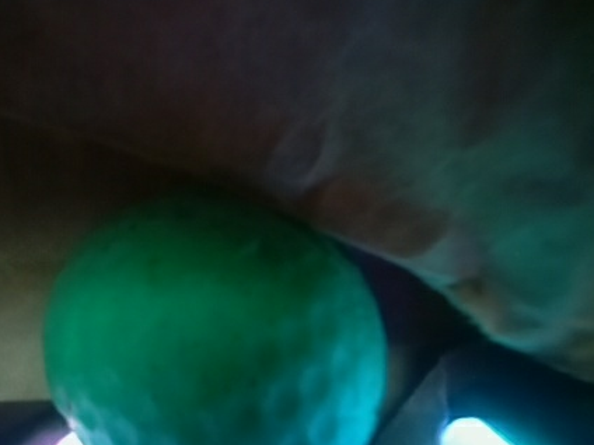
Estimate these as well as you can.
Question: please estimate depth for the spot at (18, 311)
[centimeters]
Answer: Roughly 7.7 centimeters from the viewpoint.

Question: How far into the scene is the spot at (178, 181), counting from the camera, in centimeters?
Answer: Maybe 7.9 centimeters.

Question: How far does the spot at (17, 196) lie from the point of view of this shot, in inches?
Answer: 3.1 inches or so.

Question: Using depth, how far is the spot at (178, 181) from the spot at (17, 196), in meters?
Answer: Best guess: 0.029 meters.

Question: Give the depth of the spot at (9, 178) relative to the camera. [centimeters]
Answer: I'd estimate 7.7 centimeters.

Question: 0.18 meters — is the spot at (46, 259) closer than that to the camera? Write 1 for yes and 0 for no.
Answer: 1

